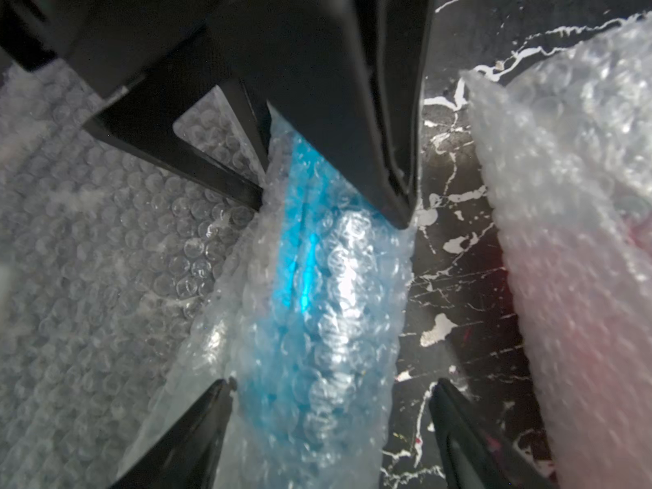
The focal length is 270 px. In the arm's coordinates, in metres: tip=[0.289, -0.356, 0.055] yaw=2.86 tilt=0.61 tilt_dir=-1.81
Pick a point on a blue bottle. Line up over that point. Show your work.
Blue bottle: pixel (302, 271)
Spot straight below the gripper: (333, 393)
Gap right in the picture: about -0.011 m
Gap up in the picture: about 0.038 m
Picture right, in the arm's axes = (cos(yaw), sin(yaw)) = (cos(2.86), sin(2.86)) = (-0.961, 0.278)
Picture up, in the arm's axes = (-sin(yaw), cos(yaw)) = (-0.278, -0.961)
Move = gap right * picture right + gap up * picture up = -0.011 * (-0.961, 0.278) + 0.038 * (-0.278, -0.961) = (0.000, -0.040) m
Goal = tip + move = (0.289, -0.356) + (0.000, -0.040) = (0.289, -0.396) m
Distance to move = sqrt(0.000^2 + (-0.040)^2) = 0.040 m
Lined up before moving (within 0.02 m)? 0.040 >= 0.02, so no
